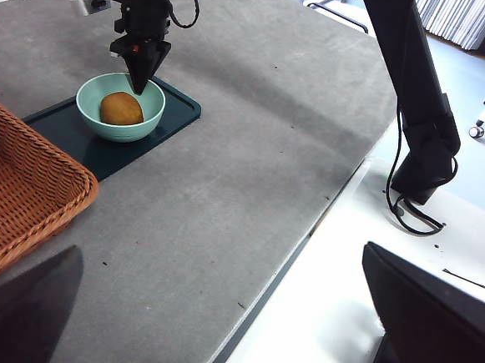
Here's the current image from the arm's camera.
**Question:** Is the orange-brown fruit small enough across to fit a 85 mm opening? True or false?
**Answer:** True

